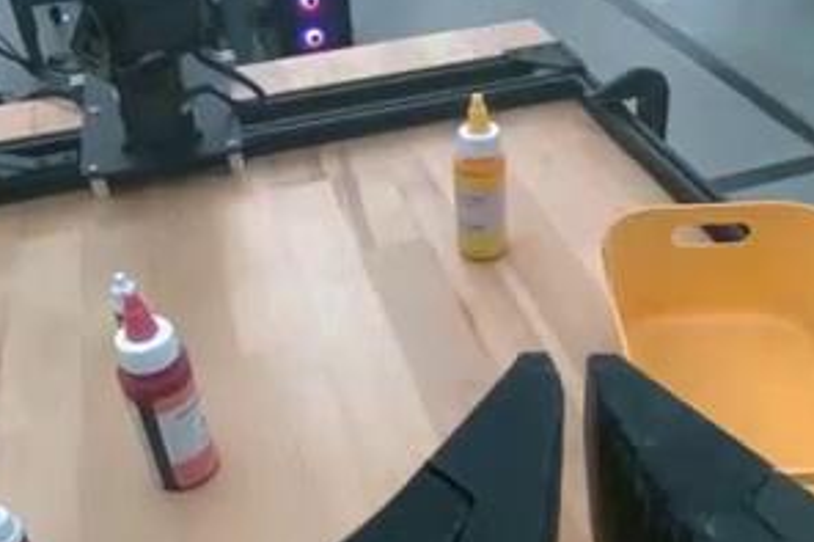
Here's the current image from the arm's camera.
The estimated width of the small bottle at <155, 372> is 0.033m.
